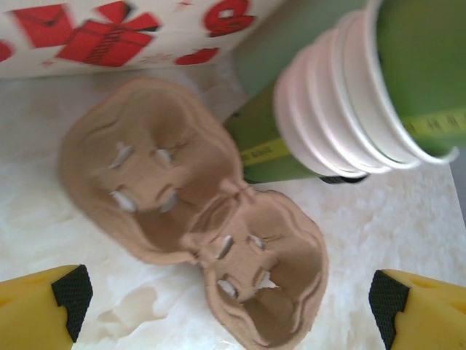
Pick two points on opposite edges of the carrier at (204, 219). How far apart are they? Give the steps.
Actual span ~ 21.2 cm
Edges: (93, 108), (311, 326)
Apparent span = sqrt((311 - 93)**2 + (326 - 108)**2) = 308 px
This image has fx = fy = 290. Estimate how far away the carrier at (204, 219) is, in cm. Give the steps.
Distance = focal length * actual span / apparent span = 290 * 21.2 / 308 = 20.0 cm
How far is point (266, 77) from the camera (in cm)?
25.8
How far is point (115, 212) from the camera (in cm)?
15.9
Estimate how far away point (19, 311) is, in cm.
6.5
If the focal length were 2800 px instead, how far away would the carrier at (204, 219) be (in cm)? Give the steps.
Distance = focal length * actual span / apparent span = 2800 * 21.2 / 308 = 192.7 cm
